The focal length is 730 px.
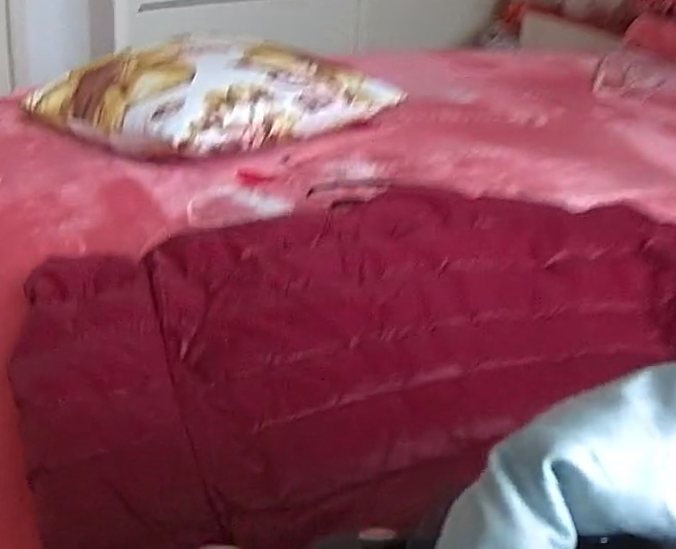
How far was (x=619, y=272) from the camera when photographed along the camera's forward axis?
1.366ft

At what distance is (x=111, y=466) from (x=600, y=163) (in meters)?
0.682

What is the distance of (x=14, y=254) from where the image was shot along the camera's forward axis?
0.578 meters

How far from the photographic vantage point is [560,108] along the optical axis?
3.360ft

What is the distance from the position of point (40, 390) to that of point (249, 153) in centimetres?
47.3

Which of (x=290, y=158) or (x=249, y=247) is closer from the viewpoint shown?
(x=249, y=247)

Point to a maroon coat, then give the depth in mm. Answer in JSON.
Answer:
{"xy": [399, 332], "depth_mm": 342}

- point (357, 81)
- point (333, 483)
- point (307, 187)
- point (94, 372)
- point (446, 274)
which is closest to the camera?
point (333, 483)

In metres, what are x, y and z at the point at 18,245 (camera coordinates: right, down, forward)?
(-0.278, -0.029, 0.589)

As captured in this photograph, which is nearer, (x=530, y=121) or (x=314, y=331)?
(x=314, y=331)

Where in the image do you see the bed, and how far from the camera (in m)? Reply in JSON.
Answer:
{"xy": [594, 155], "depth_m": 0.814}

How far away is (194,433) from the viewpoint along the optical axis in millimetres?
291

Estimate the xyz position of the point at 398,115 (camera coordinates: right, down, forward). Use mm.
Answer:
(73, -202, 911)

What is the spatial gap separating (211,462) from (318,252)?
15.6 cm

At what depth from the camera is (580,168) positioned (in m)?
0.770

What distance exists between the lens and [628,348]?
35.1cm

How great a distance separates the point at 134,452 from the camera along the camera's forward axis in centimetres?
28.2

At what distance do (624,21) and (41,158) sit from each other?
1.713 meters

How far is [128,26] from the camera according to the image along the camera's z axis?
2013 mm
